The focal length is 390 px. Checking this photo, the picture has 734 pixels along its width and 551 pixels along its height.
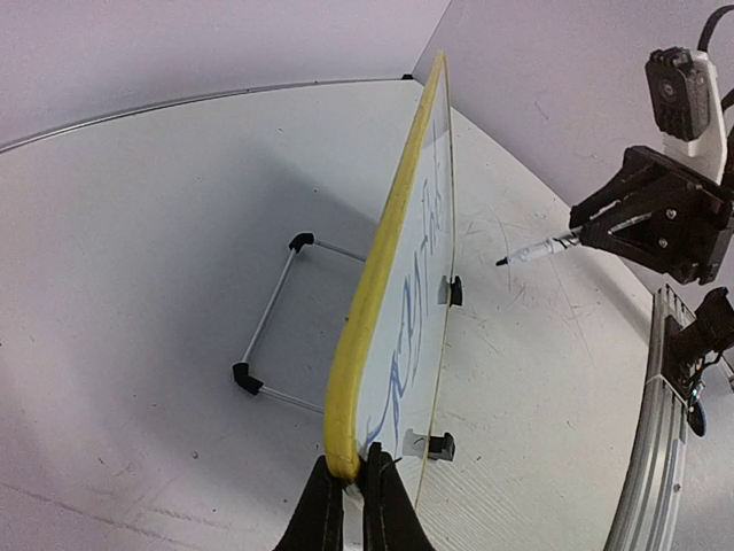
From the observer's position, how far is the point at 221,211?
367 millimetres

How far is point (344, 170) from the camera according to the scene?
0.49 meters

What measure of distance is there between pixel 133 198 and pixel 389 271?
1.096 ft

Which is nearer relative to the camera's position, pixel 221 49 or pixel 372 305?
pixel 372 305

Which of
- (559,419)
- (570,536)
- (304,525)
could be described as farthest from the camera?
(559,419)

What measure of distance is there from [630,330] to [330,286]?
504 millimetres

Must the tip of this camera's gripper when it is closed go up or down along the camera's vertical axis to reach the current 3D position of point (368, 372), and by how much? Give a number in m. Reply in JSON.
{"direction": "up", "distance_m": 0.029}

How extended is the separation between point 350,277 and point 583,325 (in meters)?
0.34

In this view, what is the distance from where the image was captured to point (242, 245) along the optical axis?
351 mm

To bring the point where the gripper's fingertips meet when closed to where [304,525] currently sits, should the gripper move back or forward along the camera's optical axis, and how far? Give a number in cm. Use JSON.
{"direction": "back", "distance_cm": 3.2}

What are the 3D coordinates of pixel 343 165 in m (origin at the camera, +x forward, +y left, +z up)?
(0.494, 0.018, 0.132)

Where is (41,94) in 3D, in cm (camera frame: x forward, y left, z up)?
(32.2, 37.1, 20.4)

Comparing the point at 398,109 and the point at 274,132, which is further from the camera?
the point at 398,109

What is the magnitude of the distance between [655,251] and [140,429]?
0.36 meters

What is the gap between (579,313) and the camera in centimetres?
49.0

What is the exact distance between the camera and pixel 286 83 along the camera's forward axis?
2.067 ft

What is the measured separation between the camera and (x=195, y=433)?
232 mm

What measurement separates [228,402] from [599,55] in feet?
2.71

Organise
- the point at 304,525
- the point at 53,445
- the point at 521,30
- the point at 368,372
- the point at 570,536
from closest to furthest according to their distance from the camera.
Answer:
the point at 304,525 → the point at 368,372 → the point at 53,445 → the point at 570,536 → the point at 521,30

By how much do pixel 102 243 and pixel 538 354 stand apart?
45.8 centimetres

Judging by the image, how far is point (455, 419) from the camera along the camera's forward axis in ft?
1.02

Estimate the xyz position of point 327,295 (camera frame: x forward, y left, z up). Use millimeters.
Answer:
(350, 27, -24)

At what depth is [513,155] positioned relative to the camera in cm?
79.6

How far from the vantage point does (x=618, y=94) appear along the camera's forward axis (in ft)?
1.93

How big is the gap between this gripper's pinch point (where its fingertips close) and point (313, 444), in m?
0.18

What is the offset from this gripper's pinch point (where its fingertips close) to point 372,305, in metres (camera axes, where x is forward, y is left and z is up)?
(-0.003, -0.003, 0.043)

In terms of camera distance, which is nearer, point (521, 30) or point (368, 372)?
point (368, 372)
